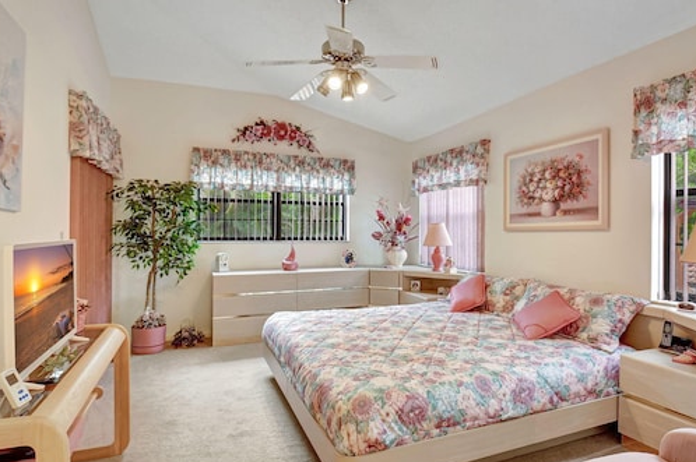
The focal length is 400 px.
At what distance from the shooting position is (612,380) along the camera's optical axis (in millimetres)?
2392

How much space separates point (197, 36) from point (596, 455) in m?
4.80

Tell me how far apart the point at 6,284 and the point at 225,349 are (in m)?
3.34

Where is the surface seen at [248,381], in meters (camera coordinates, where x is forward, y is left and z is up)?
(3.53, 0.86, -1.31)

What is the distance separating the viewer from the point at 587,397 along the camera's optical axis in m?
2.30

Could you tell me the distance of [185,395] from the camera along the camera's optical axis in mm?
3258

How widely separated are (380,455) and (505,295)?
2286 millimetres

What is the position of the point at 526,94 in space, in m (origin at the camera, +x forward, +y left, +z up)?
(3.79, -1.70, 1.29)

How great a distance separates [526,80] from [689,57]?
4.01 ft

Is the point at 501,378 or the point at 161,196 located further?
the point at 161,196

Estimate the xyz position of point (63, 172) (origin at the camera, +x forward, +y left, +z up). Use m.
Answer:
(3.07, 2.06, 0.42)

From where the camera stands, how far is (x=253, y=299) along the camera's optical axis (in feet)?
15.6

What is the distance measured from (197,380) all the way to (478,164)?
3496mm

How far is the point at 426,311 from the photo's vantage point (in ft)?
12.2

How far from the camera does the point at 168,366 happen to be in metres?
3.99

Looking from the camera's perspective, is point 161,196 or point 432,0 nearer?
point 432,0

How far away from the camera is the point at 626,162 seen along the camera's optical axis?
9.53 ft

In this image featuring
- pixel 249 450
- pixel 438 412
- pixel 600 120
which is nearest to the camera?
pixel 438 412

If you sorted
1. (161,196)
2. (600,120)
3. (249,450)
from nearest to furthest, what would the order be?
(249,450), (600,120), (161,196)

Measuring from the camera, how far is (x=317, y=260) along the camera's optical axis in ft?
18.1

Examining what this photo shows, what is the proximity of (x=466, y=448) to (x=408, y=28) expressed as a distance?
294cm

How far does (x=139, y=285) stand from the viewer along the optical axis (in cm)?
476
